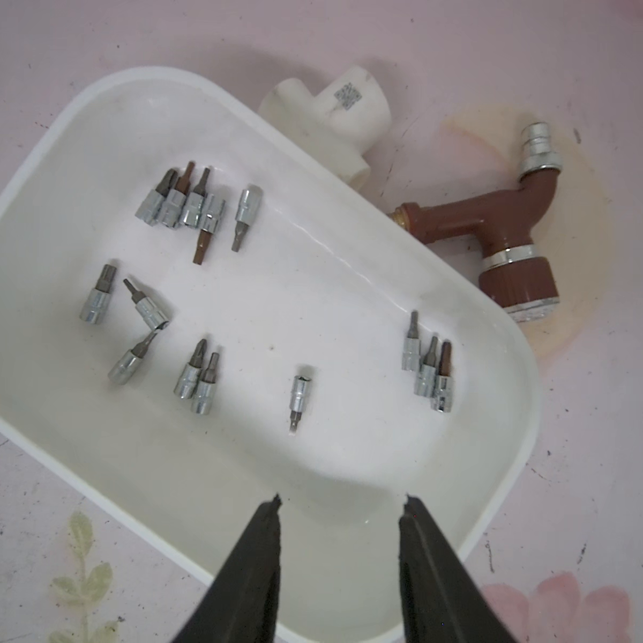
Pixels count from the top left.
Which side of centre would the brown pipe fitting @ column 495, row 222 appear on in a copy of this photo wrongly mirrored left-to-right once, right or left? left
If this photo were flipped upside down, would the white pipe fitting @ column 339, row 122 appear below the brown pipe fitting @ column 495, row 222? yes
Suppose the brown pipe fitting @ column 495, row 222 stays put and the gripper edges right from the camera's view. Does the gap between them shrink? yes
